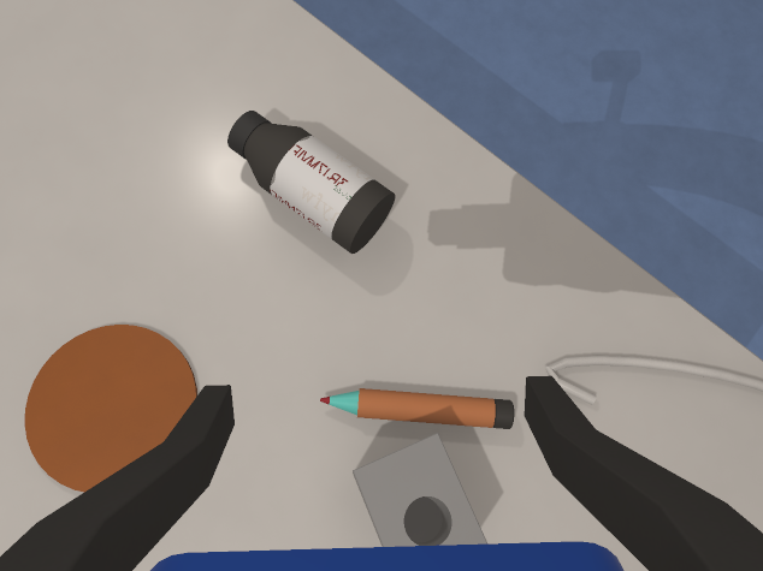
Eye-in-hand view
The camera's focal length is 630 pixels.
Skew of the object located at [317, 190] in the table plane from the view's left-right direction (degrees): 38 degrees
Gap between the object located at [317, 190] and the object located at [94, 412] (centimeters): 11.3 cm
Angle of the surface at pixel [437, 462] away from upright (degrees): 90 degrees
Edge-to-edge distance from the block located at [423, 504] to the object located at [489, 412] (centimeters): 0.9 cm
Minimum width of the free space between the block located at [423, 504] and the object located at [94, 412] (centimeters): 10.1 cm
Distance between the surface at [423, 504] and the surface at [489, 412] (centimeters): 6.5 cm
